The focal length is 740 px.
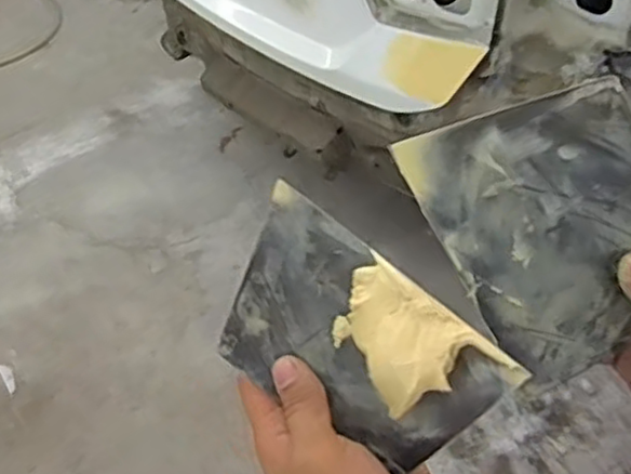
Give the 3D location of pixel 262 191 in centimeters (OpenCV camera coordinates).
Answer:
(-15.9, -13.4, 218.0)

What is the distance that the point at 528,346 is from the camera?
0.370 m

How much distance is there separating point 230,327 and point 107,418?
5.344 feet

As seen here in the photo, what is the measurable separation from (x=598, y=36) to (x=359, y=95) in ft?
1.423

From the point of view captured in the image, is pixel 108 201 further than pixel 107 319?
Yes

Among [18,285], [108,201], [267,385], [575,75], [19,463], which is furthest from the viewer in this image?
[108,201]

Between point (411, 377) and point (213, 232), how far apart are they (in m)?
1.956

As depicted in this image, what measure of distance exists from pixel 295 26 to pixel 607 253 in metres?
1.310

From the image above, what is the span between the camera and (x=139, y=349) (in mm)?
2123

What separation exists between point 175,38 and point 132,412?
1.125 metres

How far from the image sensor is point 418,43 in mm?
1374

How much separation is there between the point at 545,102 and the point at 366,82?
1112 millimetres

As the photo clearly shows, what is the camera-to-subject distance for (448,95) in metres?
1.384

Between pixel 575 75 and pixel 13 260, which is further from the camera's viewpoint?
pixel 13 260

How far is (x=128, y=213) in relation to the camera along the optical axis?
244.9cm

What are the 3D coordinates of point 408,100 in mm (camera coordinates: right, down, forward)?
(172, -254, 1396)

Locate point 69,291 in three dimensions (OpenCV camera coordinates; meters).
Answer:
(-0.710, 0.158, 2.113)

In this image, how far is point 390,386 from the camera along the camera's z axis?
0.338m

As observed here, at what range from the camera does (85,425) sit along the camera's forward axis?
1.760 meters

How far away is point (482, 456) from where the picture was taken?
1786 millimetres

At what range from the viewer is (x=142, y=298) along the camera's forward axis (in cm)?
219.8

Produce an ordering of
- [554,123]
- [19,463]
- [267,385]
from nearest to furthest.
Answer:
[554,123] < [267,385] < [19,463]

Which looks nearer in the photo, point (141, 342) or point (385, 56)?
point (385, 56)
